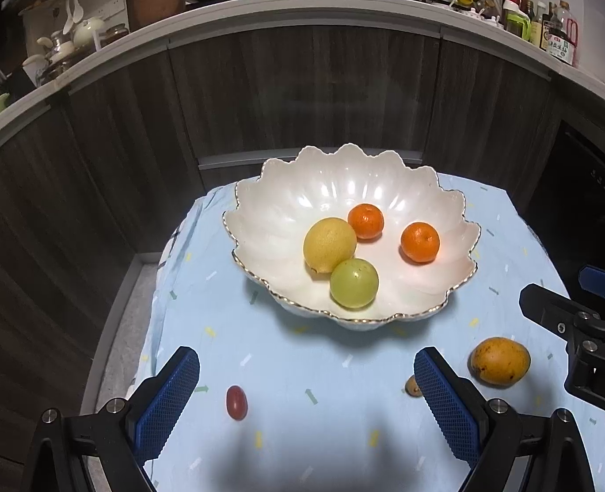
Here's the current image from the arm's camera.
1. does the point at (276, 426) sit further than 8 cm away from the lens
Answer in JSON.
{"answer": true}
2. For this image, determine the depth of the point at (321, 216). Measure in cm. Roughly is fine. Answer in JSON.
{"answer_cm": 37}
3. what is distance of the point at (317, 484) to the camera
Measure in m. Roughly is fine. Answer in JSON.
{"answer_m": 0.15}
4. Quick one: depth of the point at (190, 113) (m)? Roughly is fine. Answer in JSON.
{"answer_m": 0.56}
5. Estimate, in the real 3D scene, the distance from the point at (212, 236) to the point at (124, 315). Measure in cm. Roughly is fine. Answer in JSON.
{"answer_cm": 76}
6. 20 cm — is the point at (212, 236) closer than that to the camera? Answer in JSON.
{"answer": false}
